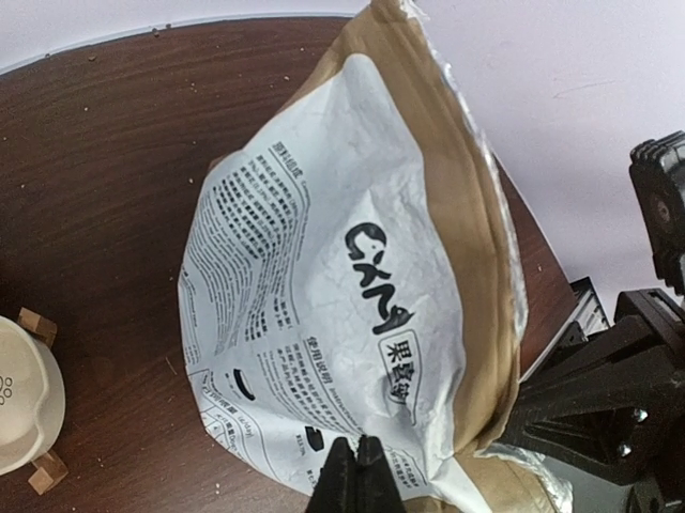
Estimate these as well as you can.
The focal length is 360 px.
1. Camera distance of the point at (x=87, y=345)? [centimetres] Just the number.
26.2
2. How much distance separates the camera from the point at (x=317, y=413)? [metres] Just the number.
0.132
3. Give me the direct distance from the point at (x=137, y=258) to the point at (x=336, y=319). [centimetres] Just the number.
27.7
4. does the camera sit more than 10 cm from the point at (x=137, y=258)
yes
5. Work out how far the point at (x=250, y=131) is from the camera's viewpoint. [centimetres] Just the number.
41.2
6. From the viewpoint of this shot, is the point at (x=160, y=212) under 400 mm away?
yes
